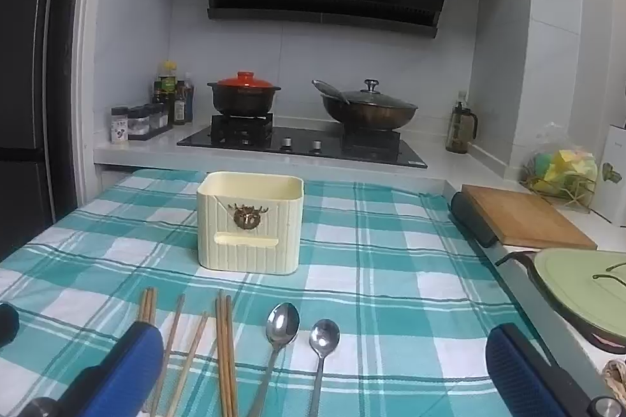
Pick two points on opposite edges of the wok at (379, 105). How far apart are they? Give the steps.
Physical size: about 29.5 cm
Opposite edges: (323, 105), (415, 105)
Size in the image = 415 - 323 = 92 px
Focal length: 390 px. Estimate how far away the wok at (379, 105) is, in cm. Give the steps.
Distance = focal length * physical size / size in the image = 390 * 29.5 / 92 = 125.1 cm
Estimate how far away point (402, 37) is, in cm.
142.9
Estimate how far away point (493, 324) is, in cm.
51.1
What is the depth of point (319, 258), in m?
0.666
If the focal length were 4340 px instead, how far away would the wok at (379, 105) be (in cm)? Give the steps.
Distance = focal length * physical size / size in the image = 4340 * 29.5 / 92 = 1391.6 cm
